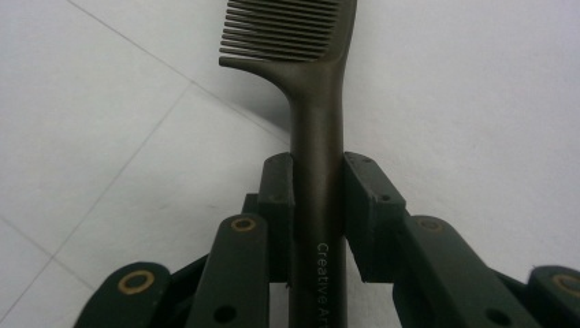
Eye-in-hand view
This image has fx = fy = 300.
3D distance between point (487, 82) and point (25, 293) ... 21.2 cm
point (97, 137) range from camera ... 12.9 cm
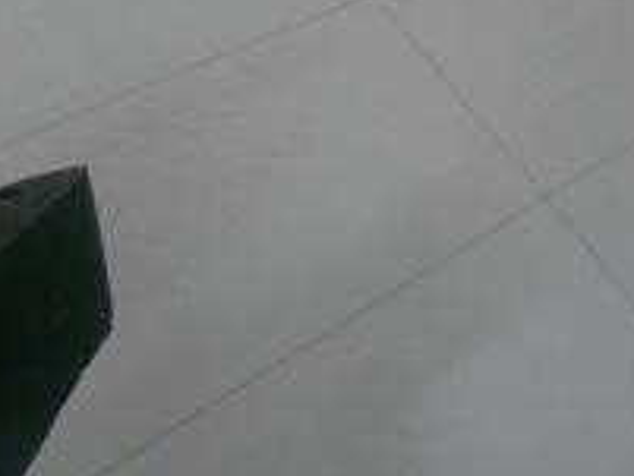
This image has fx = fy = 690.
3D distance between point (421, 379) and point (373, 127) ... 7.9 cm
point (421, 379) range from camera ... 17.4 cm
